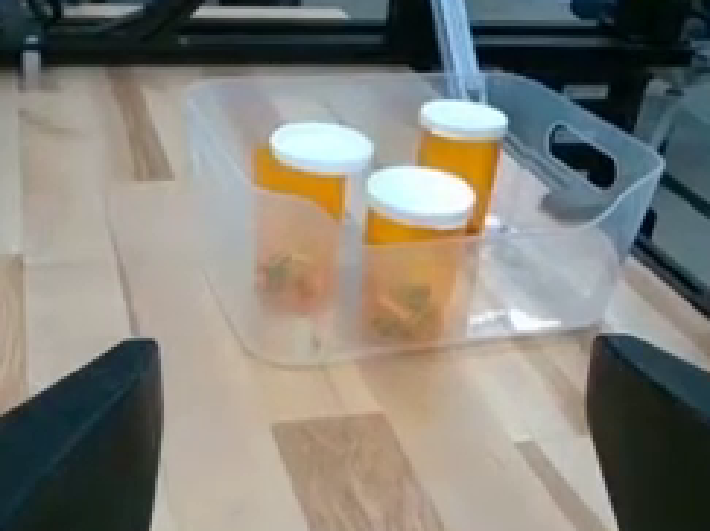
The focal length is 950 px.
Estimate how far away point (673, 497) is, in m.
0.086
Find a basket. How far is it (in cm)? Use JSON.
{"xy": [541, 266], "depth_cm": 41.4}
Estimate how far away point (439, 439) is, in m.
0.368
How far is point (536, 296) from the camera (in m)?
0.425
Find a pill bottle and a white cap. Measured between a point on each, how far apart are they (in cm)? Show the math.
Pill bottle: pixel (463, 123), depth ≈ 43.1 cm
White cap: pixel (419, 194), depth ≈ 39.8 cm
Difference in the image plane ≈ 4.1 cm
Depth difference = 43.1 - 39.8 = 3.3 cm
Straight-line distance = sqrt(difference in the image plane^2 + depth difference^2) = sqrt(4.1^2 + 3.3^2) = 5.3 cm
